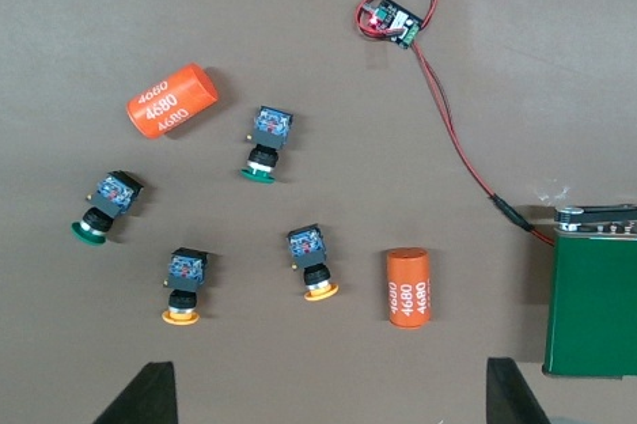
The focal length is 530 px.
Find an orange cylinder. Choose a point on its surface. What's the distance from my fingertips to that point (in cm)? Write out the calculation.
Where the fingertips would meet: at (335, 370), depth ~ 16.4 cm
Orange cylinder: at (169, 103), depth ~ 52.6 cm
Ahead = object depth - fingertip depth = 52.6 - 16.4 = 36.2 cm
Right of the fingertips ~ -18.9 cm
Down from the fingertips ~ -13.0 cm
Total distance = sqrt(ahead**2 + right**2 + down**2) = sqrt(36.2**2 + (-18.9)**2 + (-13.0)**2) = 42.9 cm
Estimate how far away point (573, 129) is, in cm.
58.1
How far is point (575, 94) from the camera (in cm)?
57.5
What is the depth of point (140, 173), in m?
0.580
